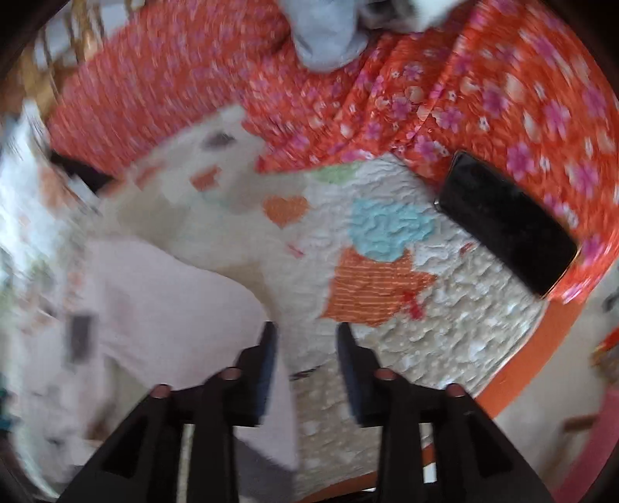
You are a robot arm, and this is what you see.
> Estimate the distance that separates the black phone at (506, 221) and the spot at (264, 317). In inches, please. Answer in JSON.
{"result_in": 10.2}
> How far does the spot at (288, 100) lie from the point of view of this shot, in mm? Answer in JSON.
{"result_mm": 376}
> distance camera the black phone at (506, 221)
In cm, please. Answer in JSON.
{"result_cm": 17.0}
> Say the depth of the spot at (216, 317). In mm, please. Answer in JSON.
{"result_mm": 219}
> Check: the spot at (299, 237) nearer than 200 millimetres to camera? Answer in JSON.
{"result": false}
